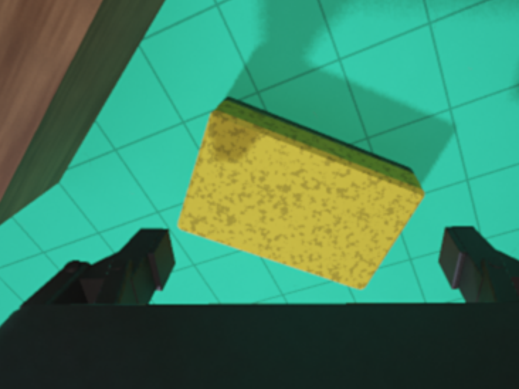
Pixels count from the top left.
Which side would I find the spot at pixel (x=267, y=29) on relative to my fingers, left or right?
left
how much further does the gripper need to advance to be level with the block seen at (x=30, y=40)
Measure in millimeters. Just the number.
8
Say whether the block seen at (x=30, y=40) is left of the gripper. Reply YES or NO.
YES
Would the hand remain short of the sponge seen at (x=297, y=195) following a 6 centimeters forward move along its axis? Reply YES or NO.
NO
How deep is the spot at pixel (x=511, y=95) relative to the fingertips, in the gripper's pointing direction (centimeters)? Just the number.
5.2
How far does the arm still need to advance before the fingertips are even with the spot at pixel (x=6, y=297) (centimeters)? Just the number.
6.3
